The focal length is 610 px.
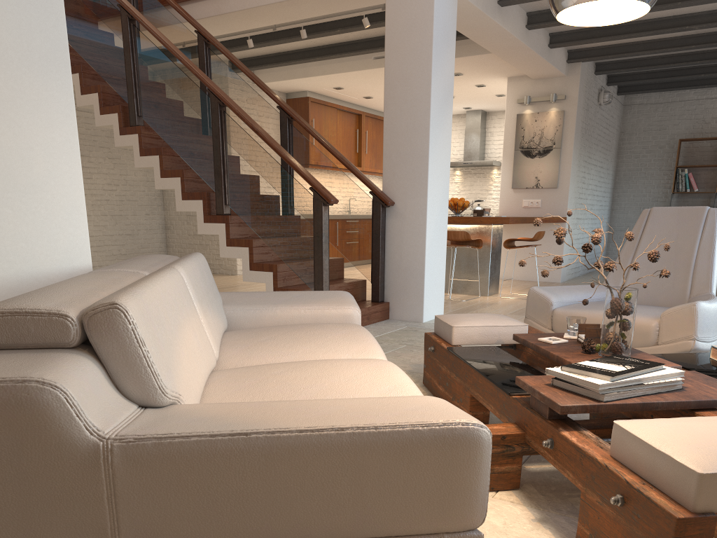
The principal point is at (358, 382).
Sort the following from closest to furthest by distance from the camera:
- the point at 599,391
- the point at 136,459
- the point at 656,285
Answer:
the point at 136,459 → the point at 599,391 → the point at 656,285

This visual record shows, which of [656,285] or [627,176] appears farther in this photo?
[627,176]

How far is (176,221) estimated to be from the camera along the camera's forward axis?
995 centimetres

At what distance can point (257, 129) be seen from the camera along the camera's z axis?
4774 mm

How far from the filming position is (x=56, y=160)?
94.7 inches

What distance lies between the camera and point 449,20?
16.7 feet

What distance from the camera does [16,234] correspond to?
2.32m

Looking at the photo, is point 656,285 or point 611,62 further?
point 611,62

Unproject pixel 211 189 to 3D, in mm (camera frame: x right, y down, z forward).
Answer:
(-1337, -1762, 5565)

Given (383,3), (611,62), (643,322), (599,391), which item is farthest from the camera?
(611,62)

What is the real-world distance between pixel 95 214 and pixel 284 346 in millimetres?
7793

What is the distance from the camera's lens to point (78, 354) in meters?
1.33

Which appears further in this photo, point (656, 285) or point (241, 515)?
point (656, 285)

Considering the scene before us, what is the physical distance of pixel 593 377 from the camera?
1.94 meters

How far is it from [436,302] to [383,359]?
3.51 metres

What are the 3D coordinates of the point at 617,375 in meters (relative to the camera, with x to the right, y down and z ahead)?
(0.81, -0.02, 1.90)

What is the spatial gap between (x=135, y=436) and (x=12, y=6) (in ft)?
6.36

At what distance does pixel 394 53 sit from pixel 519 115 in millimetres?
4169

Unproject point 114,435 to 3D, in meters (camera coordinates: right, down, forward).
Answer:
(-0.47, 0.10, 1.19)

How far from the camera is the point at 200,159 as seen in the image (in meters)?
5.20

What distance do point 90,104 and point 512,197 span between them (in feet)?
18.9

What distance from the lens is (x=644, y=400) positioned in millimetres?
1901

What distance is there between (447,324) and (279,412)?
6.26 feet
